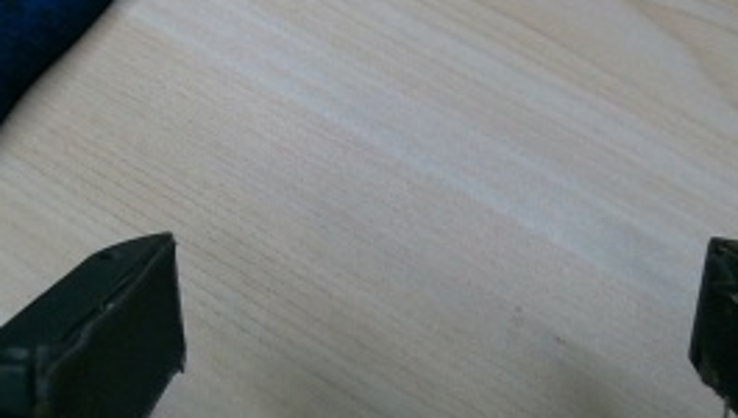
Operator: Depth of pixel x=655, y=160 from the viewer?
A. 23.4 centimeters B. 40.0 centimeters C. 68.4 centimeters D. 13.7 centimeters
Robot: D.
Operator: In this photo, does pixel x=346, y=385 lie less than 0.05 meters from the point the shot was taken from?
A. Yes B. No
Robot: B.
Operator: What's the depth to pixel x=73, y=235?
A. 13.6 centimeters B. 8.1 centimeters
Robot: A.
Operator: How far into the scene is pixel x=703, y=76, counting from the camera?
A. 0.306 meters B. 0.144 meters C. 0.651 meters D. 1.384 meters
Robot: B.
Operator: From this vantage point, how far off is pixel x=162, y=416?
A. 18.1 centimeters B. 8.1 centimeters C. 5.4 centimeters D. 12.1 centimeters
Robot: D.
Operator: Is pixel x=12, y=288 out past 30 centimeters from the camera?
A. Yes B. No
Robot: B.
